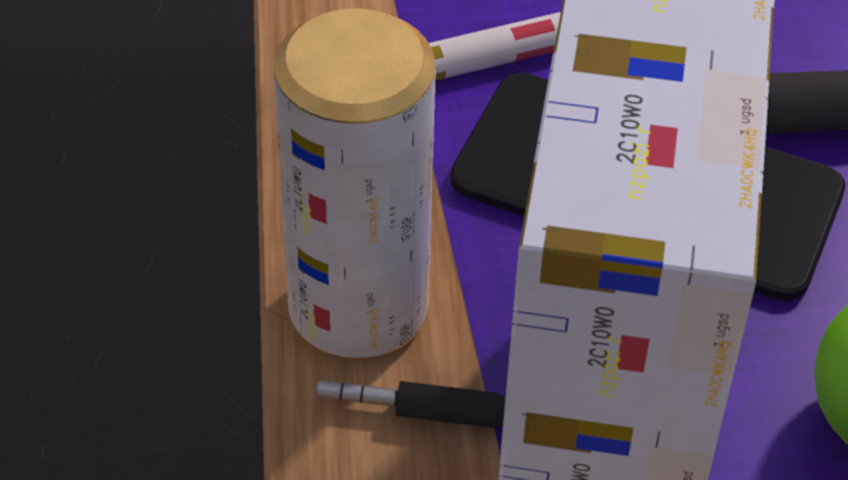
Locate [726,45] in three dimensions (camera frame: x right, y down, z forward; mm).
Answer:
(82, -52, 499)

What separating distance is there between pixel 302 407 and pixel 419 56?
5.80 inches

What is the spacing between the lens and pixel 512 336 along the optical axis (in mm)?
478

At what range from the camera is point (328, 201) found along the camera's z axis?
2.039 feet

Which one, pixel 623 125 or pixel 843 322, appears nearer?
pixel 623 125

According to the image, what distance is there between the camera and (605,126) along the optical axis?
1.569 ft

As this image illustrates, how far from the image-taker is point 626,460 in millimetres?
511

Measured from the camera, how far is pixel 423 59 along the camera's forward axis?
60.4 centimetres

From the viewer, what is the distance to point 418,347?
2.281 ft

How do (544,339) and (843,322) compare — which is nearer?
(544,339)

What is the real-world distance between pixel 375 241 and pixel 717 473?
0.489ft

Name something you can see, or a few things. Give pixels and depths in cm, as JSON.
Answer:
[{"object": "plug", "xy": [425, 401], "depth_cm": 66.4}]

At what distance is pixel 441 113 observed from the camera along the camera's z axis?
77.5 centimetres

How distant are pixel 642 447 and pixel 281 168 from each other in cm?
18.8

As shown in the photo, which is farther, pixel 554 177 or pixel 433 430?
pixel 433 430

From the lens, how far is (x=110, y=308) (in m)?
1.91

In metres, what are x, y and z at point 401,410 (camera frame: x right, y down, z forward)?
(-0.008, 0.061, 0.666)

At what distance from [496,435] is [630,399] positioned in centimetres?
18.4
